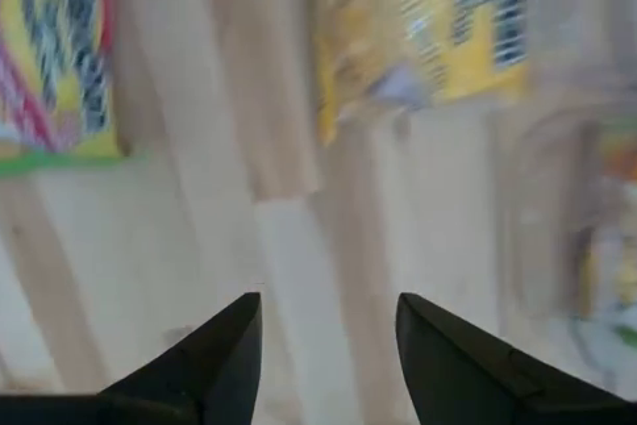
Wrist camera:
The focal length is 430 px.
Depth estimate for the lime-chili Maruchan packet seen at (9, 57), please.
8.5 in

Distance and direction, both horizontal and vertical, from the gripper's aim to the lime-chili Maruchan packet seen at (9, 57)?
left by 6.1 in, up by 2.7 in

